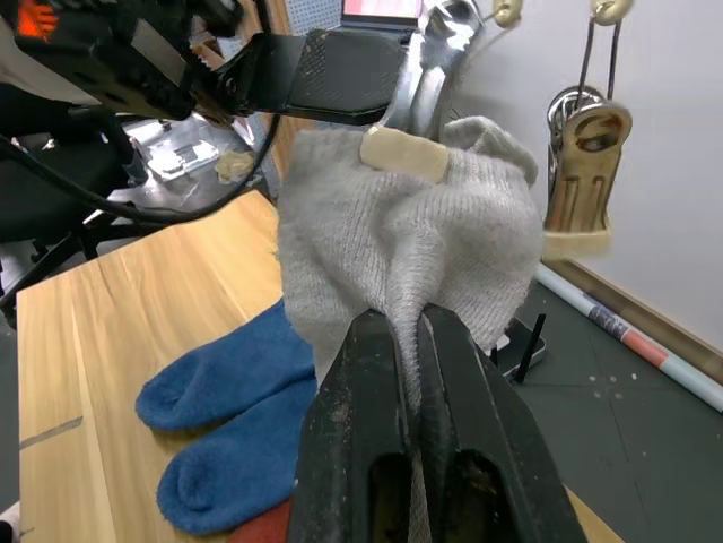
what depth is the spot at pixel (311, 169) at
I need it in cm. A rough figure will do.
12 cm
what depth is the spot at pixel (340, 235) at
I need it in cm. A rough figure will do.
10 cm
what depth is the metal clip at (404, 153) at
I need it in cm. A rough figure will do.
11 cm
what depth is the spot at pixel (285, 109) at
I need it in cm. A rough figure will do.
14 cm
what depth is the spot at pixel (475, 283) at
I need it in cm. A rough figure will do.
11 cm
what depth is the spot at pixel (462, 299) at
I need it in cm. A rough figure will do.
11 cm
